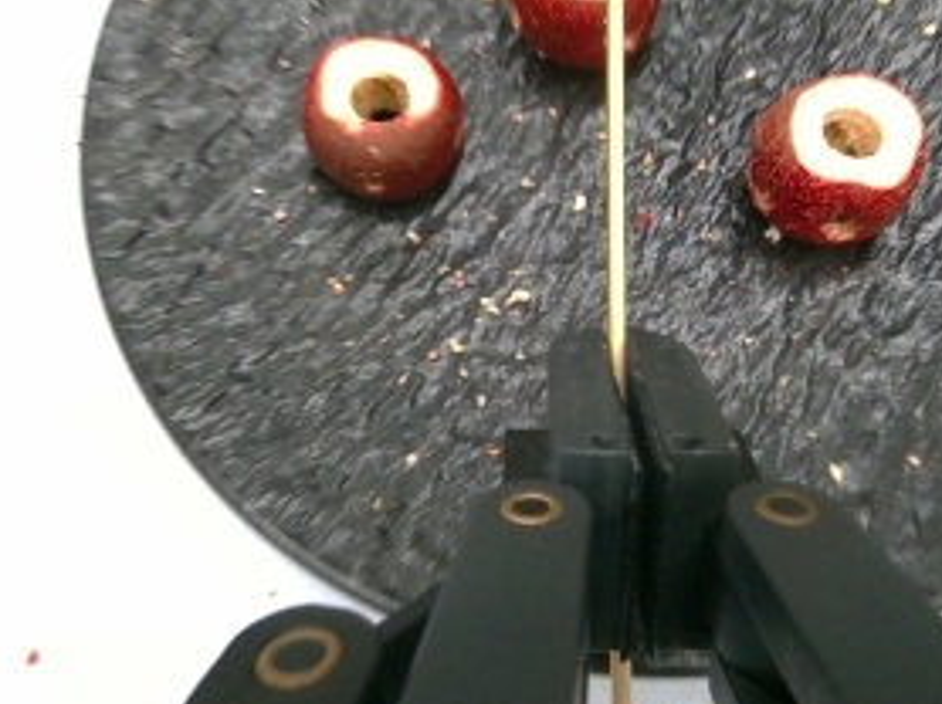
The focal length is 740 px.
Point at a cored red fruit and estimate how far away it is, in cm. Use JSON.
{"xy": [384, 113], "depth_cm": 14.1}
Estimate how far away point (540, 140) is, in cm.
15.0
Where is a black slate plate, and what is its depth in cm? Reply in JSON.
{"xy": [940, 360], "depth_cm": 13.2}
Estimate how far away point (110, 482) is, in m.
0.140
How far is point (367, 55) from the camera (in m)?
0.133
